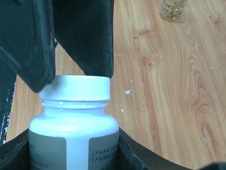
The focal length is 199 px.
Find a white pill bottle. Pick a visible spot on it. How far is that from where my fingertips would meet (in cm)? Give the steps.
Where the fingertips would meet: at (75, 129), depth: about 14.9 cm
White pill bottle: at (73, 156), depth: about 8.9 cm
Ahead = object depth - fingertip depth = 8.9 - 14.9 = -6.0 cm
Right of the fingertips: about 0.1 cm
Down from the fingertips: about 0.4 cm
Total distance = sqrt(ahead^2 + right^2 + down^2) = sqrt((-6.0)^2 + 0.1^2 + 0.4^2) = 6.0 cm
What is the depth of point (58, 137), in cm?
8.9
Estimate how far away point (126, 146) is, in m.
0.099
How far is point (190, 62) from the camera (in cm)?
42.0
